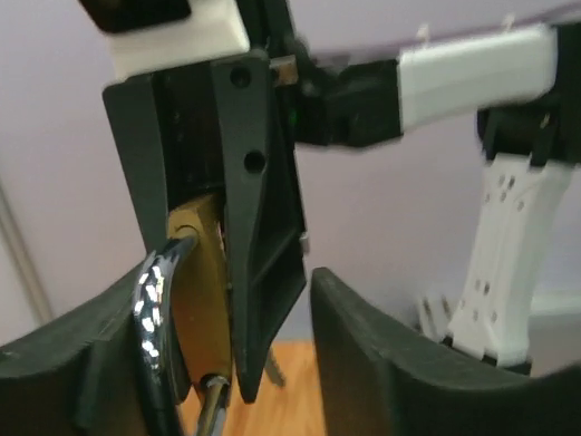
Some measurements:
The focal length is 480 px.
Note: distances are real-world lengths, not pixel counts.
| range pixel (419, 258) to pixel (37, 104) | 69.1 centimetres |
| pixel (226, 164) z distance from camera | 17.2 centimetres |
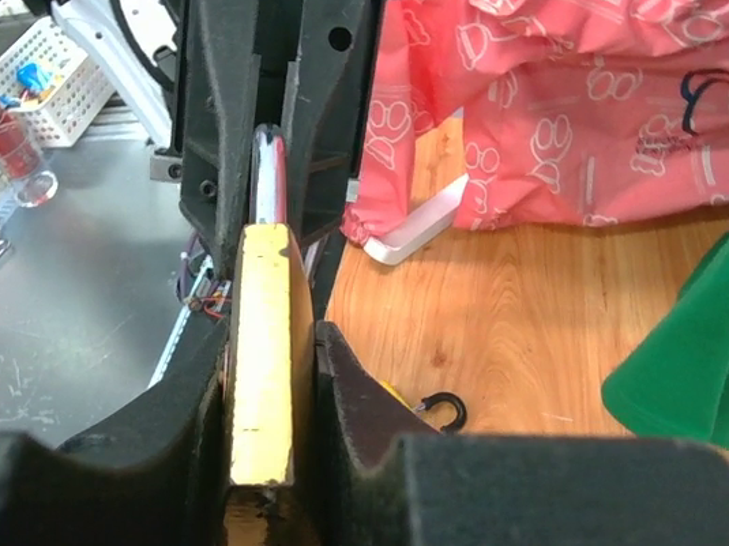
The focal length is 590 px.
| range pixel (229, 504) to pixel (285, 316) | 3.0 centimetres |
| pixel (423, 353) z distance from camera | 53.1 centimetres |
